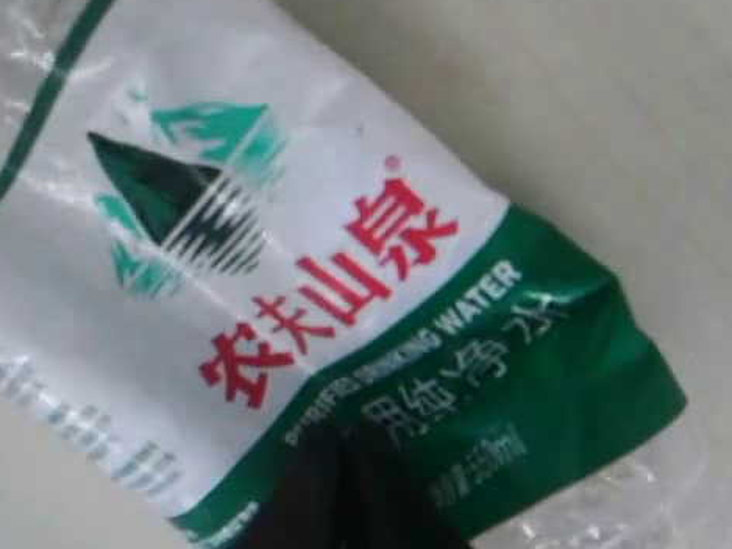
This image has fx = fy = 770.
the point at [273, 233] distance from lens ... 10.1 centimeters.
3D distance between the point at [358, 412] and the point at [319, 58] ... 4.8 centimeters.
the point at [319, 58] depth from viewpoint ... 9.5 centimeters.
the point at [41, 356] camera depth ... 11.0 centimeters.
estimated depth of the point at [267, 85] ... 9.6 centimeters.
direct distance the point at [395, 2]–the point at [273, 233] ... 3.3 centimeters.
